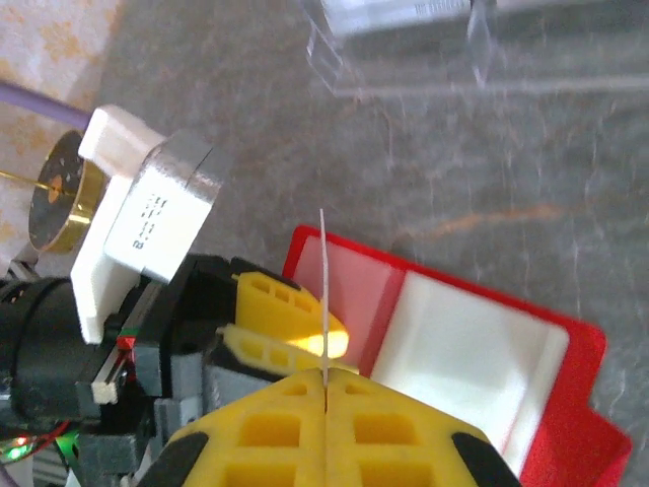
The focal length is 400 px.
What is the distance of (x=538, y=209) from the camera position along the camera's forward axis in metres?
0.17

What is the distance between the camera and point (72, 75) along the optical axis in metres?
0.58

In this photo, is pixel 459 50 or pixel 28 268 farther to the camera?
pixel 28 268

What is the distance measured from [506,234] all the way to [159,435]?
6.54 inches

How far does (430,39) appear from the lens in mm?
224

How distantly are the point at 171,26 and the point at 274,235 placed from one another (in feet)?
1.02

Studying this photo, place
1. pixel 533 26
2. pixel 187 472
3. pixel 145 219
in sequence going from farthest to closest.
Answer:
1. pixel 533 26
2. pixel 145 219
3. pixel 187 472

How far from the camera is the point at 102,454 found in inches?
5.15

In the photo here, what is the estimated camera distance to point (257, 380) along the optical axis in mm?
136

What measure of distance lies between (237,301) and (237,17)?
0.937ft

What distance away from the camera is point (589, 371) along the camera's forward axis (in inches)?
5.81

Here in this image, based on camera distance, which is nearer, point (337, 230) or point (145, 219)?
point (145, 219)

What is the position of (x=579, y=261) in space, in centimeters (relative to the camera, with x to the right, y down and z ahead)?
(10.2, 0.9, 16.0)

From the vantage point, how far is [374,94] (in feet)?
0.79

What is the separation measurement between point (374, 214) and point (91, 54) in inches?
23.37

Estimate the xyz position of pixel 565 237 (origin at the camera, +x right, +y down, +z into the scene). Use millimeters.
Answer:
(99, -1, 164)

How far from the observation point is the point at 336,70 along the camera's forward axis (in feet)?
0.87
